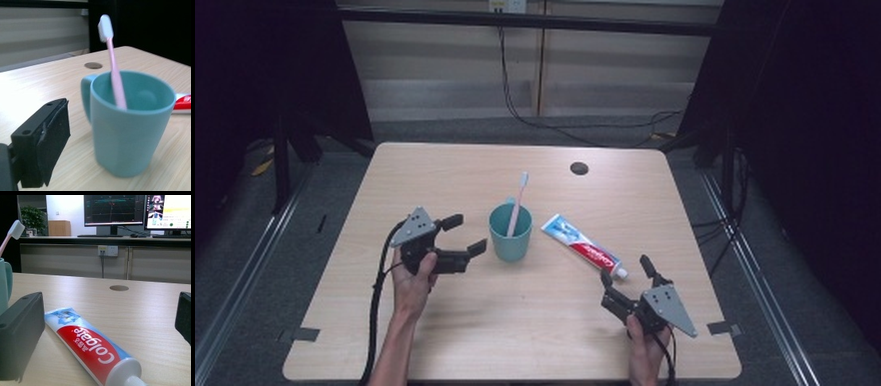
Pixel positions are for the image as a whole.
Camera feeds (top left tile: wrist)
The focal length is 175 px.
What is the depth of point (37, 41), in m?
1.368
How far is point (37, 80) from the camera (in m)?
0.371
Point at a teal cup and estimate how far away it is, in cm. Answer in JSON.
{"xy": [129, 121], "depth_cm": 14.7}
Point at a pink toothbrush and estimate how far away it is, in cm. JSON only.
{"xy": [113, 56], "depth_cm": 20.4}
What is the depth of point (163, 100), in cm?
19.6
